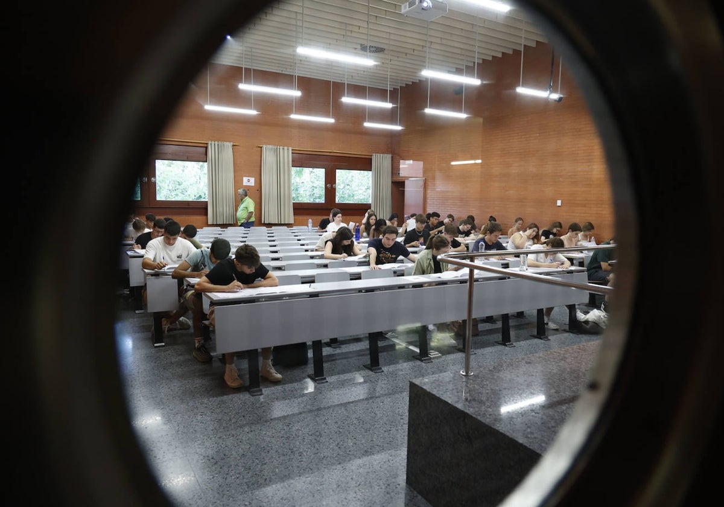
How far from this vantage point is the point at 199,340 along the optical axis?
410 centimetres

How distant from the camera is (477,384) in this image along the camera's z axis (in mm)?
2189

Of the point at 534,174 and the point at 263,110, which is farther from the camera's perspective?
the point at 263,110

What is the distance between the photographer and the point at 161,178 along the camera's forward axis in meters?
11.8

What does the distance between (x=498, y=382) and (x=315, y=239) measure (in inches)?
283

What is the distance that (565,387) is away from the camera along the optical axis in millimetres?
2156

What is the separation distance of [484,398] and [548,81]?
965 cm

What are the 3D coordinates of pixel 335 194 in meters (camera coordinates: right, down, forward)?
(-0.84, -1.84, 14.28)

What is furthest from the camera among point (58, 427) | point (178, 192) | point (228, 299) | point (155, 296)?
point (178, 192)

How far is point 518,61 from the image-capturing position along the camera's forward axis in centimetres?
1051

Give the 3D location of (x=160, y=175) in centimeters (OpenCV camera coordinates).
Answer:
(-519, -201, 1173)

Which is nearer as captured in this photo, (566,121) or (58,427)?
(58,427)

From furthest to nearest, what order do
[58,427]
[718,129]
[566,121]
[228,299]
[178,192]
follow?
[178,192] → [566,121] → [228,299] → [718,129] → [58,427]

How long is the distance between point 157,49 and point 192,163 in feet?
41.8

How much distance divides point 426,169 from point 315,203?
3498 millimetres

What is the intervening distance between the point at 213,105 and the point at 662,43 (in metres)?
11.2

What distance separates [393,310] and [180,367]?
74.1 inches

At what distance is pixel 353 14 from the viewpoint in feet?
28.8

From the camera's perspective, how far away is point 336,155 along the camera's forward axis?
1415cm

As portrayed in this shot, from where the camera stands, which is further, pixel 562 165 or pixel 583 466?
pixel 562 165

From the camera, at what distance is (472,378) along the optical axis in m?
2.26

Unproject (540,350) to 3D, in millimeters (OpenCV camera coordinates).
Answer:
(1762, 954, 4492)

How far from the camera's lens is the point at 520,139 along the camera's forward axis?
34.8ft
